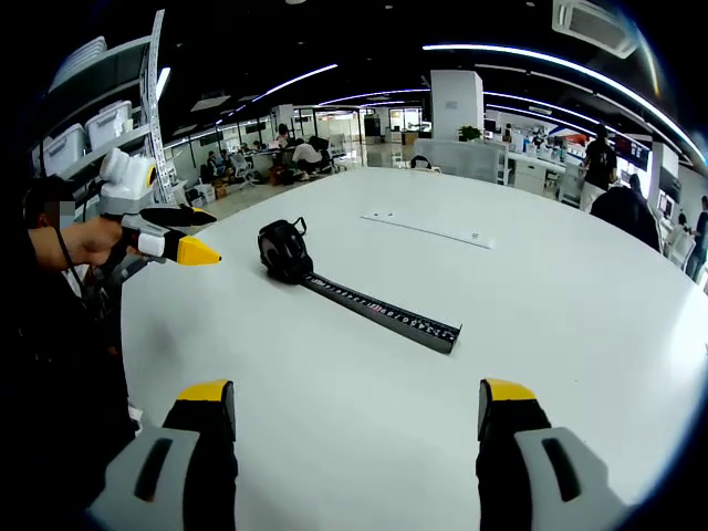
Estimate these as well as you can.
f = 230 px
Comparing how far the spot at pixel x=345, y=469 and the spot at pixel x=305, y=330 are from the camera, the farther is the spot at pixel x=305, y=330.
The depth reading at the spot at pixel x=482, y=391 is 9.2 cm.
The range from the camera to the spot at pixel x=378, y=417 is 17.2 cm.
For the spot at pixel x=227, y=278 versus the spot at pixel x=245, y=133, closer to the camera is the spot at pixel x=227, y=278.
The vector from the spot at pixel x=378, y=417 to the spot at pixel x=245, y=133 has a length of 679.4 cm.
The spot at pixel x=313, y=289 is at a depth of 32.3 cm.
